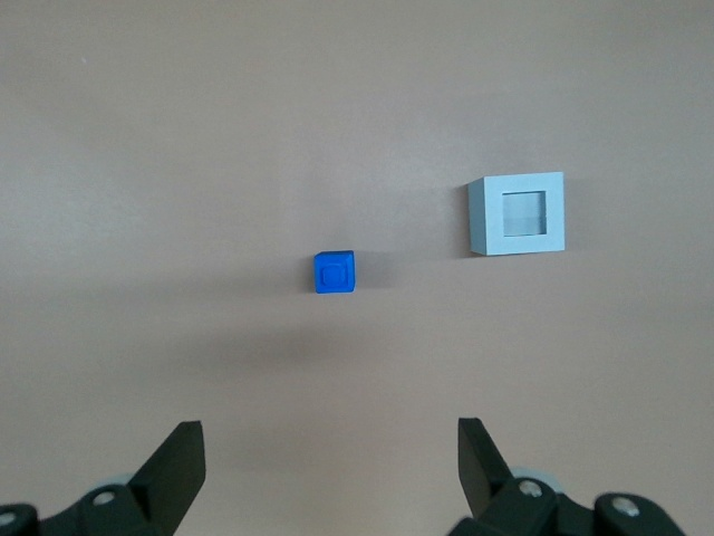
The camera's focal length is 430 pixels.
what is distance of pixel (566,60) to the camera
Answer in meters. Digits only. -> 0.550
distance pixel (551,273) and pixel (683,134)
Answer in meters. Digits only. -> 0.246
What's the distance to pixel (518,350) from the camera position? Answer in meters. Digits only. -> 0.587
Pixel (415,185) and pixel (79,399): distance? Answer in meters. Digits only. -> 0.555
